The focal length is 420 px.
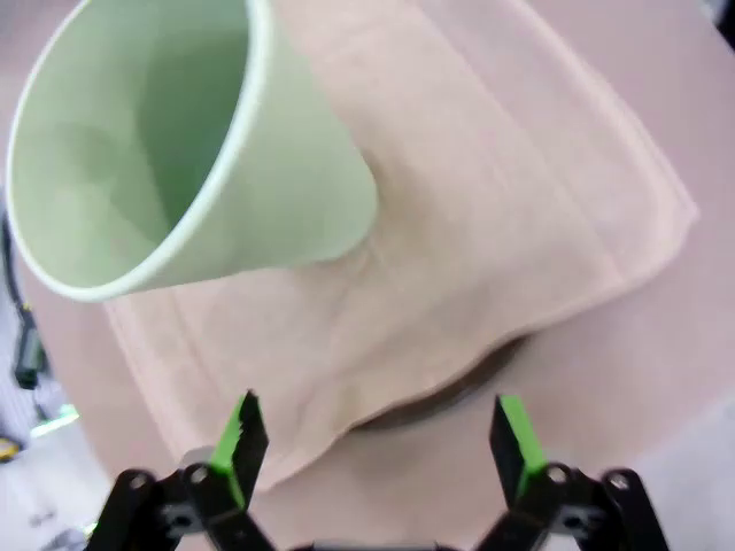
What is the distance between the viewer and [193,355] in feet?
0.784

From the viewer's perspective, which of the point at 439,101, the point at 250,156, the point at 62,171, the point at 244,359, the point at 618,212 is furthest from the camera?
the point at 244,359

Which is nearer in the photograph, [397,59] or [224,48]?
[224,48]

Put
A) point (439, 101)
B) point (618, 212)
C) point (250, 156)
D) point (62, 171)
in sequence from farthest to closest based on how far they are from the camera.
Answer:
point (439, 101) → point (618, 212) → point (62, 171) → point (250, 156)

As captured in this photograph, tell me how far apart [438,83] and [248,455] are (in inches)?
7.86

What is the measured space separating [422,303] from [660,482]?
197mm

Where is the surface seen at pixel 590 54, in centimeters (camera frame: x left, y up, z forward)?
(-12.9, 13.6, 19.6)

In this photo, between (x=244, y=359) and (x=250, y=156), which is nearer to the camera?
(x=250, y=156)

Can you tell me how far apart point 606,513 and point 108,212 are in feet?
0.544

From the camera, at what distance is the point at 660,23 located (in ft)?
0.599

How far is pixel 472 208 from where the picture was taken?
8.18 inches

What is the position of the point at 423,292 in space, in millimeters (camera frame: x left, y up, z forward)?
(-27, -4, 216)

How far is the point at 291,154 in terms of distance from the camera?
9.0 cm

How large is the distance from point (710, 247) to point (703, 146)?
0.201ft

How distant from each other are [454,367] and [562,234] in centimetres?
8.6

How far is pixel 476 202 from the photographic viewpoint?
0.207 metres

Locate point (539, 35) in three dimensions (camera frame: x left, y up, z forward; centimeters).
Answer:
(-8.9, 13.3, 18.2)

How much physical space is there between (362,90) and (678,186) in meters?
0.191

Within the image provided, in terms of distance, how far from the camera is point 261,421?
0.423 feet

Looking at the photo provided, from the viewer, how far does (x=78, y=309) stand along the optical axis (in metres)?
0.285

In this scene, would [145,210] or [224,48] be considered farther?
[145,210]

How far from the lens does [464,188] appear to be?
0.684 feet

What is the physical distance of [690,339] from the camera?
19.3 cm
